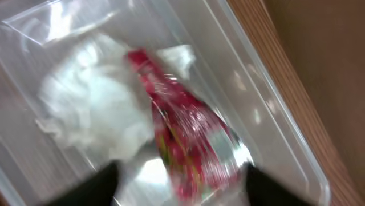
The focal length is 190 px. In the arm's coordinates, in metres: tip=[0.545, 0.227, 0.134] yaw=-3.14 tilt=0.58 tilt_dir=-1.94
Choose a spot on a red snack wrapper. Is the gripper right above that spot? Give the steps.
Red snack wrapper: pixel (182, 137)
Where the gripper would land: (159, 144)
Offset right in the picture ≈ 0.020 m
Offset up in the picture ≈ 0.009 m
Picture right, in the arm's axes = (cos(yaw), sin(yaw)) = (cos(-3.14), sin(-3.14)) = (-1.000, -0.002)
Picture up, in the arm's axes = (-sin(yaw), cos(yaw)) = (0.002, -1.000)
Move = offset right × picture right + offset up × picture up = 0.020 × (-1.000, -0.002) + 0.009 × (0.002, -1.000) = (-0.020, -0.009) m
Goal = tip + move = (0.545, 0.227) + (-0.020, -0.009) = (0.525, 0.218) m
Length of the move = √((-0.020)² + (-0.009)²) = 0.022 m
Lined up (within 0.02 m)? 0.022 ≥ 0.02, so no
